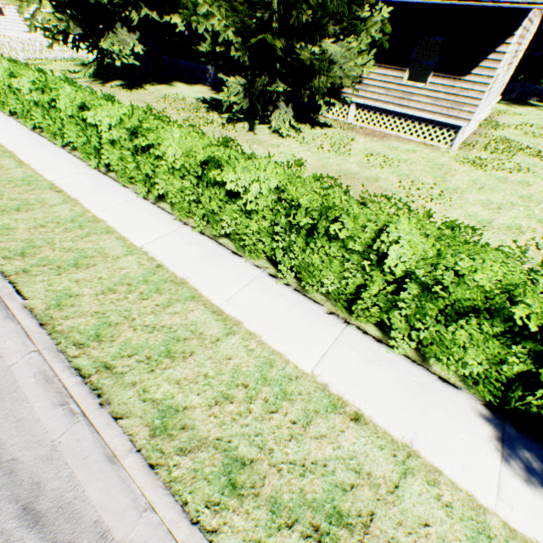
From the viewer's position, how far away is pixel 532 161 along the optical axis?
11.4 meters

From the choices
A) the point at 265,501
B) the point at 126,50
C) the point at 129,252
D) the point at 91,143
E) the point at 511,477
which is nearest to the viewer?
the point at 265,501

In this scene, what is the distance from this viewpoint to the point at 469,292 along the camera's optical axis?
315 centimetres

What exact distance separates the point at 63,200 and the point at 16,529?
615cm

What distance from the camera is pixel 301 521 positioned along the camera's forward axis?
8.48 feet

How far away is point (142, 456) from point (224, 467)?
0.88 meters

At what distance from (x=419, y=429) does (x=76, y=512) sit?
3728 mm

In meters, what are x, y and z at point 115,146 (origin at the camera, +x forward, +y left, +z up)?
(6.52, 3.74, 3.00)

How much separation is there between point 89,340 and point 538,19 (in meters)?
22.4

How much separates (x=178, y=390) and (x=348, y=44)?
39.3 feet

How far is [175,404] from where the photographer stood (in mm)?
3268

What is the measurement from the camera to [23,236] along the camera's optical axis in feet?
17.5

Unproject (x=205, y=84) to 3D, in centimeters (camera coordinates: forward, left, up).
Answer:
(1833, 444, 1263)

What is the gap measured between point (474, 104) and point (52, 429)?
15.3 meters

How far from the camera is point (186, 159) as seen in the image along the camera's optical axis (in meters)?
5.09

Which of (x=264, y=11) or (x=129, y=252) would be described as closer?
(x=129, y=252)

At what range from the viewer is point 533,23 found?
1216 cm

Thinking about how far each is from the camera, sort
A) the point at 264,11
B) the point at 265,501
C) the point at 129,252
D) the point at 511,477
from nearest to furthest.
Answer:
the point at 265,501, the point at 511,477, the point at 129,252, the point at 264,11

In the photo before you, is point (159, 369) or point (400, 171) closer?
point (159, 369)

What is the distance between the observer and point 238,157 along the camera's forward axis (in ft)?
16.0

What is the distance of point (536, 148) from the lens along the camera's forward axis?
1300 centimetres

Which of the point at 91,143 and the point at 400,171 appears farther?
the point at 400,171

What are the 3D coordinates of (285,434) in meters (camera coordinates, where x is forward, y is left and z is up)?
(3.12, -0.16, -1.87)
